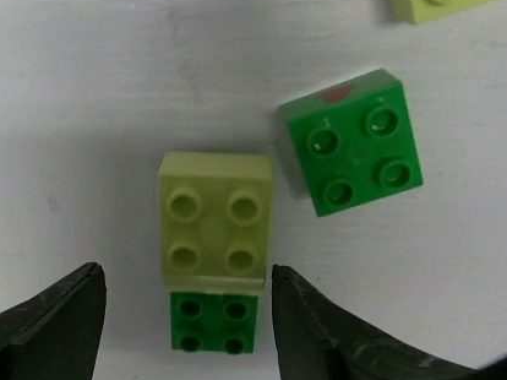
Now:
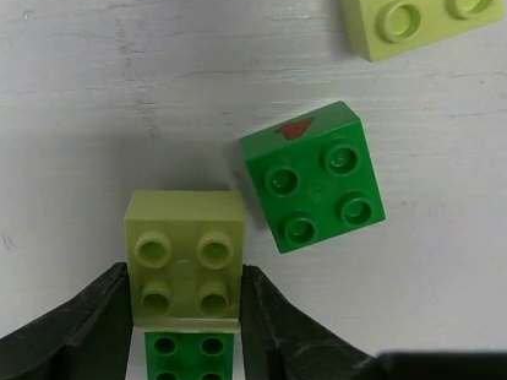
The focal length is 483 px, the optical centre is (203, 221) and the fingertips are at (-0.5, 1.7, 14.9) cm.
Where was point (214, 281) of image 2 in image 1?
[243, 238]
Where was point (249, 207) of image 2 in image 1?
[285, 171]
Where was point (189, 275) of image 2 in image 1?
[218, 231]
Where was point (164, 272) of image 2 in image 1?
[194, 228]
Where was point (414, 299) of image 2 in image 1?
[449, 272]
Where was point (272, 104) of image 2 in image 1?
[314, 72]
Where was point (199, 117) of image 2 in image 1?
[242, 82]
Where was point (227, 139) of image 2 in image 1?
[268, 104]
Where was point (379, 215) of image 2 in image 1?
[417, 179]
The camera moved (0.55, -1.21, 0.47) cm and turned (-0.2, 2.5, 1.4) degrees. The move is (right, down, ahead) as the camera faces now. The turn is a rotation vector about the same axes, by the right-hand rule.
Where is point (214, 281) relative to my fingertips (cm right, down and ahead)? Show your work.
Same point in image 1: (243, 238)
Lens distortion: small
With the camera's turn undone = (243, 238) rotated by (0.2, -2.5, -1.4) degrees = (222, 236)
Shift in y = 236 - 281 = -45 px
Pixels from centre = 236 - 221 = 15 px
Depth = (focal length * move down - pixels from centre * move ahead) / shift = (483 * (-1.21) - 15 * 0.47) / (-45) = (-584.43 - 7.05) / (-45) = -591.48 / (-45) = 13.1 cm
Right of the camera = (x - centre x) * depth / focal length = (214 - 203) * 13.1 / 483 = 0.3 cm
Down from the camera = (y - centre y) * depth / focal length = (281 - 221) * 13.1 / 483 = 1.6 cm
From the fingertips = (right, down, depth) - fingertips = (0.3, 1.6, 13.1) - (-0.5, 1.7, 14.9) = (0.8, -0.1, -1.8) cm
Would the fingertips close on that exact spot? maybe
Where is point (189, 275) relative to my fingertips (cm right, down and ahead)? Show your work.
Same point in image 1: (218, 231)
Lens distortion: small
With the camera's turn undone = (218, 231) rotated by (0.2, -2.5, -1.4) degrees = (197, 229)
Shift in y = 229 - 275 = -46 px
Pixels from centre = 229 - 221 = 8 px
Depth = (focal length * move down - pixels from centre * move ahead) / shift = (483 * (-1.21) - 8 * 0.47) / (-46) = (-584.43 - 3.76) / (-46) = -588.19 / (-46) = 12.8 cm
Right of the camera = (x - centre x) * depth / focal length = (189 - 203) * 12.8 / 483 = -0.4 cm
Down from the camera = (y - centre y) * depth / focal length = (275 - 221) * 12.8 / 483 = 1.4 cm
From the fingertips = (right, down, depth) - fingertips = (-0.4, 1.4, 12.8) - (-0.5, 1.7, 14.9) = (0.1, -0.3, -2.1) cm
Would the fingertips close on that exact spot? no
